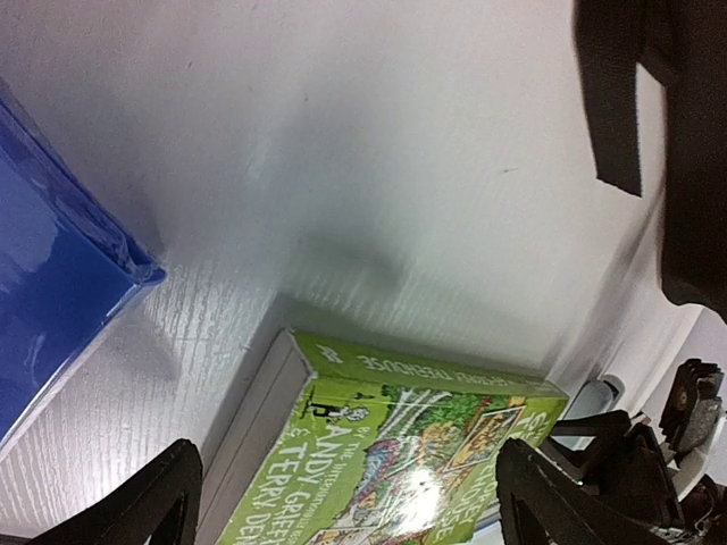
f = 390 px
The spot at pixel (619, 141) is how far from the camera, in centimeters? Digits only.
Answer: 13.2
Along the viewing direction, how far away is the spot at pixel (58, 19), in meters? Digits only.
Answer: 0.054
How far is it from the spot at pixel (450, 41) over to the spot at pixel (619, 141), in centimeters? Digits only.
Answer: 9.2
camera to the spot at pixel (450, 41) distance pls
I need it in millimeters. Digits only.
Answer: 97
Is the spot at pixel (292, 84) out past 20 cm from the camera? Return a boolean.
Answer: false
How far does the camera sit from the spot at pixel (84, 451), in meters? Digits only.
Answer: 0.101
